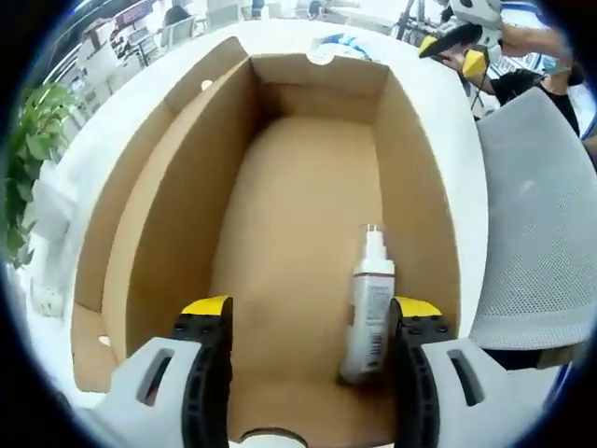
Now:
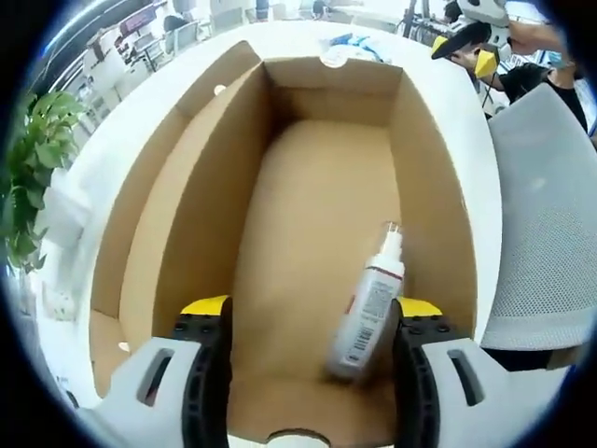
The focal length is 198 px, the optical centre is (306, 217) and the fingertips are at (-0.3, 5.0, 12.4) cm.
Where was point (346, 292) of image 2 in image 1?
[335, 292]
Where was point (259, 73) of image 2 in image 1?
[245, 68]
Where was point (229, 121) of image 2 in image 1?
[212, 116]
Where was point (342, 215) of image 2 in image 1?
[324, 213]
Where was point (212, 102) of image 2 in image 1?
[198, 96]
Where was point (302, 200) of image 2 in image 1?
[284, 196]
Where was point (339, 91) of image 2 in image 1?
[325, 89]
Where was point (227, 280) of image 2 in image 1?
[204, 277]
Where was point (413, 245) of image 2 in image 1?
[397, 245]
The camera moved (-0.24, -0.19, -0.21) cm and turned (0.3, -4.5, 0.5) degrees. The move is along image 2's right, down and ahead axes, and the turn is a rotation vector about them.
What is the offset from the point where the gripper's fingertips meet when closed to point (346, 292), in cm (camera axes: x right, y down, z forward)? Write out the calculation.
Same point in image 1: (335, 292)
Lens distortion: small
Without the rotation = (335, 292) rotated by (-0.3, 4.5, -0.5) degrees = (352, 294)
Disparity in x = 352 - 346 = 6 px, too small to triangulate
Depth by eye ~ 14.8 cm
Right of the camera ~ 3.2 cm
Down from the camera ~ 6.1 cm
Offset = (right, down, depth) - fingertips = (3.2, 6.1, 14.8) - (-0.3, 5.0, 12.4) = (3.5, 1.1, 2.4) cm
Would closing now pinch that exact spot? no
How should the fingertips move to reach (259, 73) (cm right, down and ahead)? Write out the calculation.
Same point in image 1: (245, 68)
Lens distortion: too large to triangulate
Depth by eye ~ 15.8 cm
Right of the camera ~ -4.8 cm
Down from the camera ~ -14.6 cm
Offset = (right, down, depth) - fingertips = (-4.8, -14.6, 15.8) - (-0.3, 5.0, 12.4) = (-4.5, -19.6, 3.4) cm
Would closing now pinch that exact spot? no
